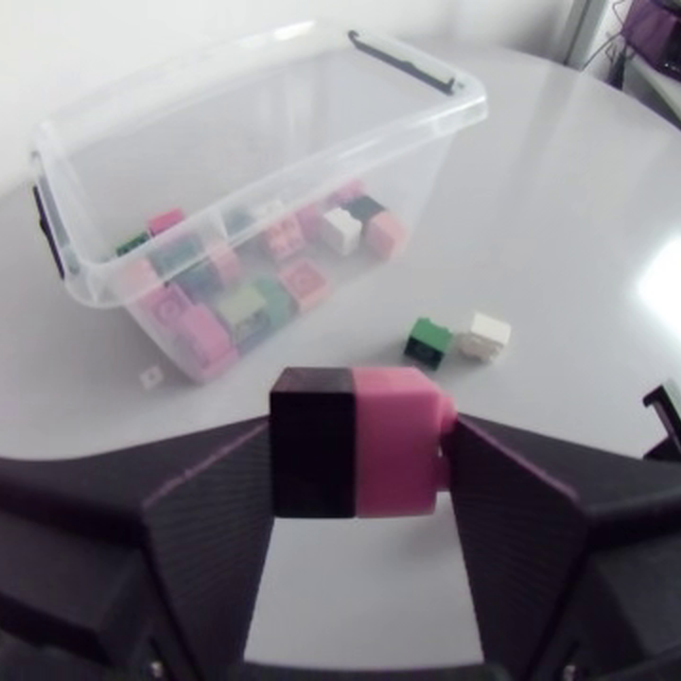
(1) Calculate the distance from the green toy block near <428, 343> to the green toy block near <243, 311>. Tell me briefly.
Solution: I get 13.6 cm.
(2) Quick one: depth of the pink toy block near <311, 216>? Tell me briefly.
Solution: Approximately 24.5 cm.
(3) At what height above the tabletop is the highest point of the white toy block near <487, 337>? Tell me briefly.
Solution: It reaches 3.2 cm.
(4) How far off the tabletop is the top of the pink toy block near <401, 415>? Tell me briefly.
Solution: Its top is 21.9 cm up.
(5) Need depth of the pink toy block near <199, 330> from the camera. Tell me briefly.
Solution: Its depth is about 25.0 cm.
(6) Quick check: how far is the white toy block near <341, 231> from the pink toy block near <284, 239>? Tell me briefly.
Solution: Looks like 5.6 cm.
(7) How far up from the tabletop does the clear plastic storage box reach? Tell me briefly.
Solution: I'd say 17.7 cm.
